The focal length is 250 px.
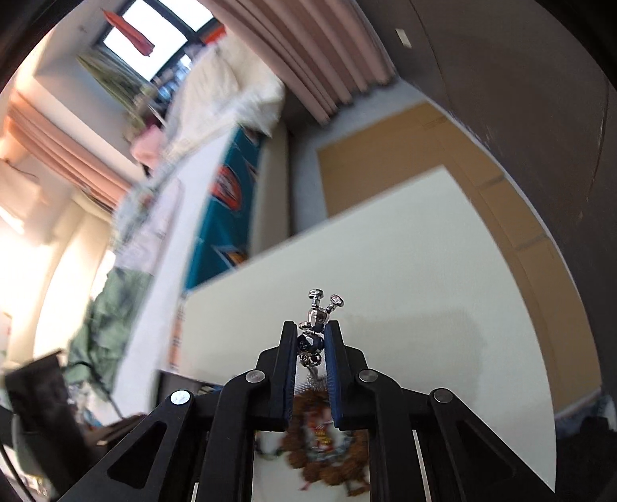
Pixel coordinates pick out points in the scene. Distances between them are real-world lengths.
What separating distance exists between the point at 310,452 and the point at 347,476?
40 millimetres

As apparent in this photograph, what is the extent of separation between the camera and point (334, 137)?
1.263m

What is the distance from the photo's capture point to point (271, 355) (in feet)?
0.305

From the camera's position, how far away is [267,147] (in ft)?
3.400

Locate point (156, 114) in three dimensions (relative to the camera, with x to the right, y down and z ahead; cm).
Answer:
(-118.4, -109.3, 143.9)

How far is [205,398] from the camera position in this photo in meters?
0.068

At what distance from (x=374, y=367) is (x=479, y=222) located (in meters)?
0.156

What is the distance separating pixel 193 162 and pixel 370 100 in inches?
42.89

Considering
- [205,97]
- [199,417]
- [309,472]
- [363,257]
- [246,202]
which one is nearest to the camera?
[199,417]

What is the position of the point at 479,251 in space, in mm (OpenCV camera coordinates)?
(142, -1, 169)

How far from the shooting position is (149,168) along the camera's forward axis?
1.594 meters

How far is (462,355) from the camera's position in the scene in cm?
14.1

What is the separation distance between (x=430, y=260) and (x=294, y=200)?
1.010m

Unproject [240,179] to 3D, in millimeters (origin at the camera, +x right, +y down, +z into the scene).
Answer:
(-221, -236, 766)

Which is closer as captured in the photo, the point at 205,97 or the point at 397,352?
the point at 397,352

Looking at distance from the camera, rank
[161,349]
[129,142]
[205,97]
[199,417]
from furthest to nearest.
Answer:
1. [129,142]
2. [205,97]
3. [161,349]
4. [199,417]

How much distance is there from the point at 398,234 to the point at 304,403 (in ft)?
0.571

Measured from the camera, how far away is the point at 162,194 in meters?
0.993

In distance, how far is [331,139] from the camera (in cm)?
127.0

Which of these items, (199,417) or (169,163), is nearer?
(199,417)

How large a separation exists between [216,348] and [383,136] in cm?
111.6

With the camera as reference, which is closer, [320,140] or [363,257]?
[363,257]

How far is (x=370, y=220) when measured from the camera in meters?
0.255
